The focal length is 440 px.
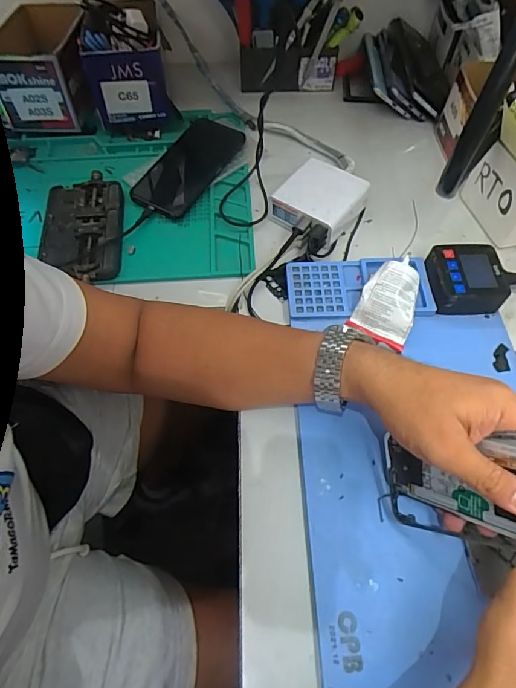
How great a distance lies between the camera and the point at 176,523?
1.077 meters

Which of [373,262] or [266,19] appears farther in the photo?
[266,19]

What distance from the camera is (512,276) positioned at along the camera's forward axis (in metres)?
0.462

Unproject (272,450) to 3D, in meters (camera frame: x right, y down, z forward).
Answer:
(0.013, 0.096, 0.394)

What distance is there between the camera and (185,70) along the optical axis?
699 mm

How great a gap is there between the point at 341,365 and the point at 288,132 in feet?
1.353

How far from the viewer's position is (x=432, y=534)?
353mm

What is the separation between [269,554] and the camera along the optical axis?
0.355 m

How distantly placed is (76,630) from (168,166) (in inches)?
31.50

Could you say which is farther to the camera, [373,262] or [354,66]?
[354,66]

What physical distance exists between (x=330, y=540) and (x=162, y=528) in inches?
32.79

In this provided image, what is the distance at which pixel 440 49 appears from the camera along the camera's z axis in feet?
2.070

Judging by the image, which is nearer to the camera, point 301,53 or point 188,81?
point 301,53

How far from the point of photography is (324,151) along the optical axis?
58.5 cm

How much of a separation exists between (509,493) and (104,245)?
1.459ft

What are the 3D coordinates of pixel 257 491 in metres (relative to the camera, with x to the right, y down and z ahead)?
(-0.001, 0.127, 0.377)

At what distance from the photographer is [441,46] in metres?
0.626

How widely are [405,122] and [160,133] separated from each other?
1.159 feet

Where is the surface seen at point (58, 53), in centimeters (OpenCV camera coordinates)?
(-25.0, -36.5, 54.9)

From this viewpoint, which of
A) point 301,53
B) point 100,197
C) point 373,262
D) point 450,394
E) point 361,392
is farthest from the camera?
point 301,53

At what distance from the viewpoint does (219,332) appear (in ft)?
1.258

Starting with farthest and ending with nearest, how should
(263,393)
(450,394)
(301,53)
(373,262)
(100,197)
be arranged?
(301,53) → (100,197) → (373,262) → (263,393) → (450,394)

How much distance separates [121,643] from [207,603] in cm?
11.0
